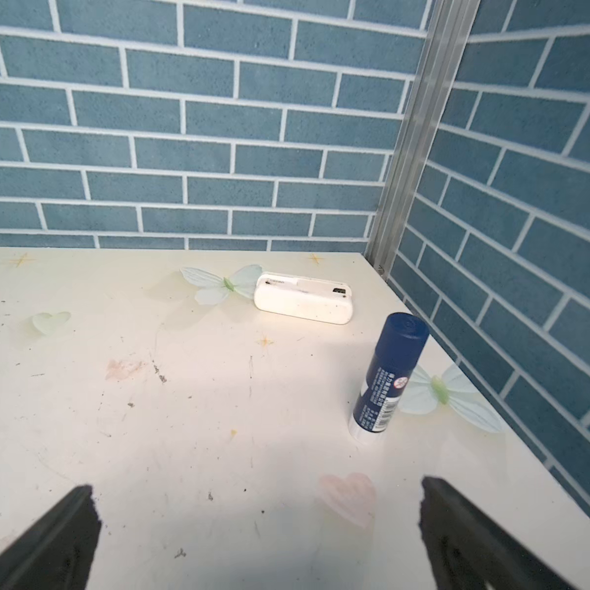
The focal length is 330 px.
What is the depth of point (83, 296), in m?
0.363
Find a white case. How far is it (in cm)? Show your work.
Position in the image: (306, 298)
Opposite edges: (255, 289), (352, 305)
Span in pixels = sqrt((352 - 255)^2 + (305 - 289)^2) = 98 px
Physical span: about 10.3 cm
Depth = focal length * physical span / span in pixels = 330 * 10.3 / 98 = 34.7 cm
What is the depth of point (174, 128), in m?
0.417
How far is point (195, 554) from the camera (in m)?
0.182
